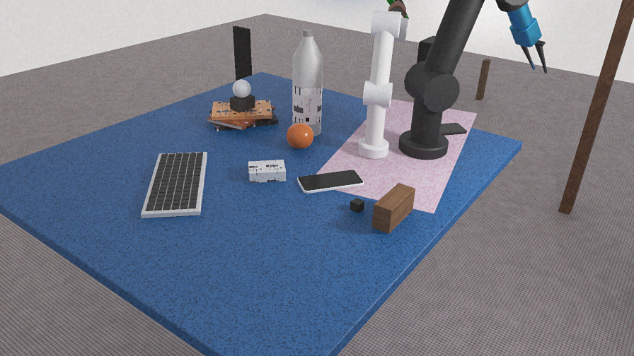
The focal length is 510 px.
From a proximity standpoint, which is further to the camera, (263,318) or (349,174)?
(349,174)

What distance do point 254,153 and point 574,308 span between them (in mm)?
1686

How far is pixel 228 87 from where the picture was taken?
1.913 meters

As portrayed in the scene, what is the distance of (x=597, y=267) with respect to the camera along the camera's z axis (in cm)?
252.0

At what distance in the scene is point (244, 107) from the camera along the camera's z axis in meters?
1.611

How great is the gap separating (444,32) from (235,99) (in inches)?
25.90

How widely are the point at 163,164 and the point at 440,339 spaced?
4.505 ft

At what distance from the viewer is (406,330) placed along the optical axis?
6.987ft

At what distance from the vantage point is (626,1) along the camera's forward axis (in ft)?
7.762

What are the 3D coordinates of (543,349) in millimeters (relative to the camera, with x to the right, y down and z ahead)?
(915, 695, 2056)

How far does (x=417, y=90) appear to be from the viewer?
136.3 cm

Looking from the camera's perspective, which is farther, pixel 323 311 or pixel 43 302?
pixel 43 302

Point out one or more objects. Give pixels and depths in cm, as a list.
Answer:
- box [242, 103]: 159.9 cm
- phone [330, 181]: 129.7 cm
- block [393, 208]: 109.7 cm
- keyboard [176, 186]: 124.7 cm

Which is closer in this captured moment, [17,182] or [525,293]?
[17,182]

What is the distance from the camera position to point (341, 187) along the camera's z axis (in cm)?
128.0

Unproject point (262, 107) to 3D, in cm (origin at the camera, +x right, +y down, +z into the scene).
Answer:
(-17.8, -23.0, 165.1)

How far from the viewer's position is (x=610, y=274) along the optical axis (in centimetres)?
247.5

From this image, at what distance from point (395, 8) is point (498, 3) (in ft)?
1.162
